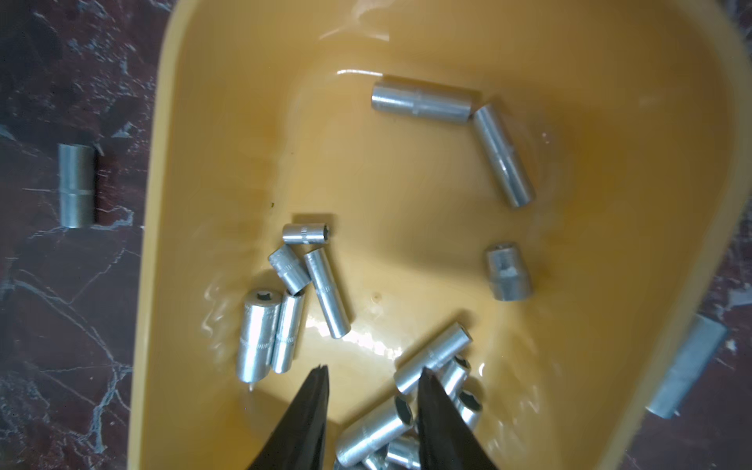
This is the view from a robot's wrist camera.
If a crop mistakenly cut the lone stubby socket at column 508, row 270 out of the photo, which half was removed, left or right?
right
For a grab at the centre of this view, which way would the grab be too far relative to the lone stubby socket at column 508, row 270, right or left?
left
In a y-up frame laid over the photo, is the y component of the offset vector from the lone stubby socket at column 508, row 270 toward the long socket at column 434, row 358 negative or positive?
negative
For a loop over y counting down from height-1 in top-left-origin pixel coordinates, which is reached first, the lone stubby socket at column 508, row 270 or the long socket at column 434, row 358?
the long socket
